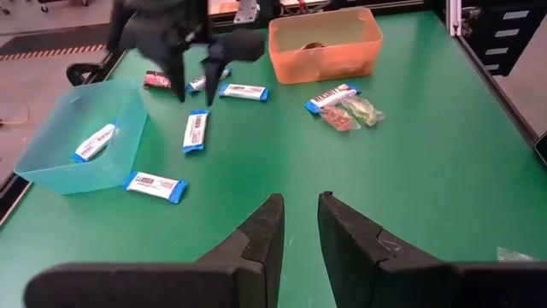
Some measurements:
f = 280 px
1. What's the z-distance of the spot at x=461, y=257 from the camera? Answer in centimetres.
I'd estimate 28.0 cm.
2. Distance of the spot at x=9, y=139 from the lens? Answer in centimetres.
Around 194.1 cm.
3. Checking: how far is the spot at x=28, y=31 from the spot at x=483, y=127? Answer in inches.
~173.1 in
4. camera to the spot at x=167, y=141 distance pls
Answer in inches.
About 17.6 in from the camera.
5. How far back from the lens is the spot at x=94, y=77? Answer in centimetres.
Around 57.9 cm.
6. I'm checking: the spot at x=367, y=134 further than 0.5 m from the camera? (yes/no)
no
